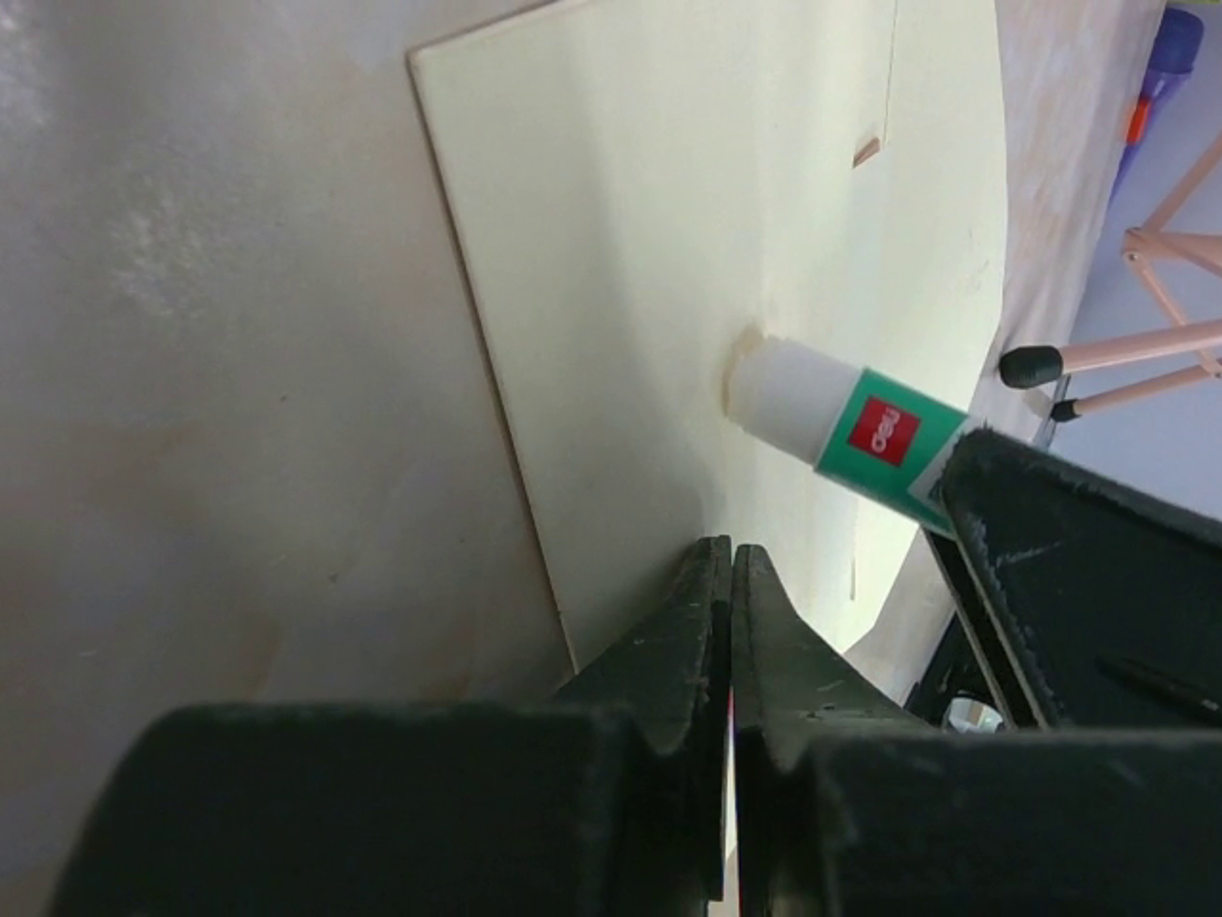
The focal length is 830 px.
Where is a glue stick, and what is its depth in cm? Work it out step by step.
Pixel: (821, 409)
Endpoints: (730, 373), (941, 467)
Span in pixels = √((941 − 730)² + (467 − 373)²) = 231 px
Physical span ≈ 3.7 cm
Depth = focal length × physical span ÷ span in pixels = 830 × 3.7 ÷ 231 = 13.3 cm
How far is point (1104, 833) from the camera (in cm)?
3.0
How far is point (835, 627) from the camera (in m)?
0.256
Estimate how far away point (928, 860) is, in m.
0.030
